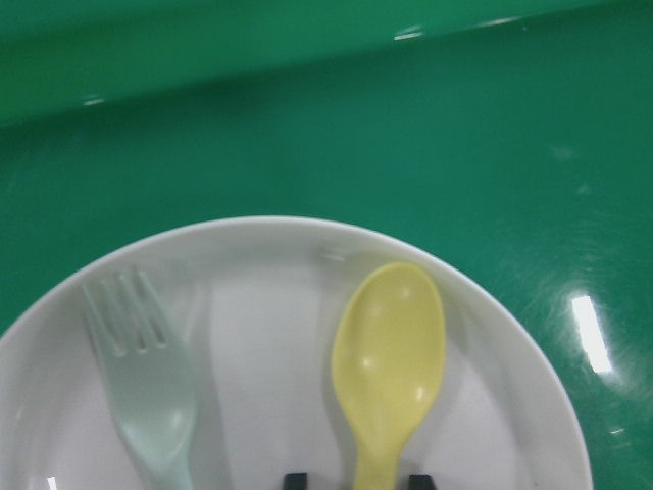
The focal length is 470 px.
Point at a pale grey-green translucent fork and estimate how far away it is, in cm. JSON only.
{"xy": [144, 379], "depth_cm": 14.5}
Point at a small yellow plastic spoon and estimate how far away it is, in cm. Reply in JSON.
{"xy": [390, 348], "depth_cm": 14.5}
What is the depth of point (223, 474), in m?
0.151
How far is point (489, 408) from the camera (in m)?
0.153
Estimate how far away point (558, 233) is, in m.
0.160
